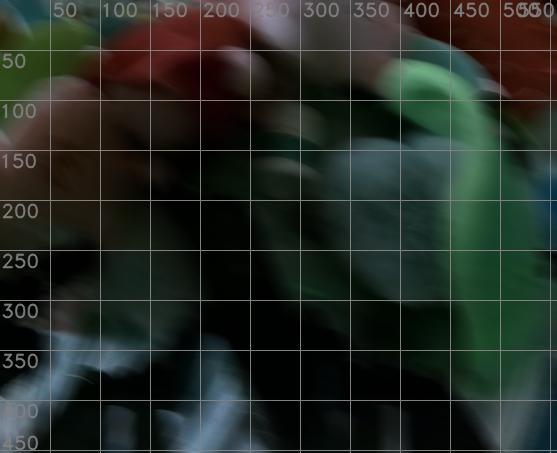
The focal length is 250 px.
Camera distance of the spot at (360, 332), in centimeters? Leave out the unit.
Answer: 13.1
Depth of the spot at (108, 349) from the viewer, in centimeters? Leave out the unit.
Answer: 11.7
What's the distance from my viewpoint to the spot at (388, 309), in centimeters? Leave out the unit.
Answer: 13.6
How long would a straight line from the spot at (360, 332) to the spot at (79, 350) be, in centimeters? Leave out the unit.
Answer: 18.7
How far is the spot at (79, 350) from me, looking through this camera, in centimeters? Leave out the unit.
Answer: 11.4
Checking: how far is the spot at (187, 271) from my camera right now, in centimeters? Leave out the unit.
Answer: 14.2
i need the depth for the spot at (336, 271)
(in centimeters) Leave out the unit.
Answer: 14.0
